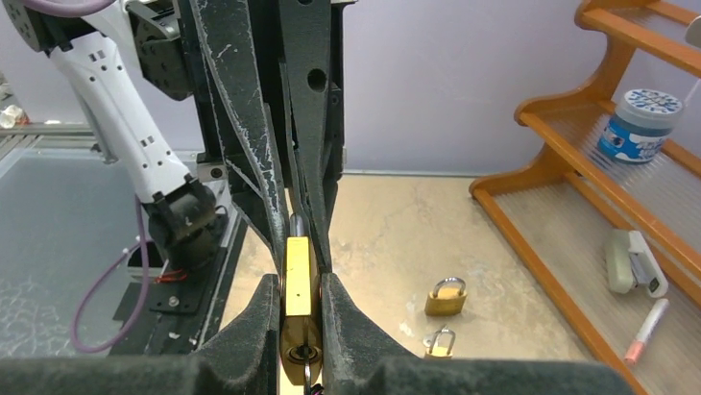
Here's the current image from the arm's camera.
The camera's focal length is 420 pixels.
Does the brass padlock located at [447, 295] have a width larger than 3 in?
Nope
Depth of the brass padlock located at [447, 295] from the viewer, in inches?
20.9 in
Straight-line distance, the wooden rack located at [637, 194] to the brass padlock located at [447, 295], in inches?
9.8 in
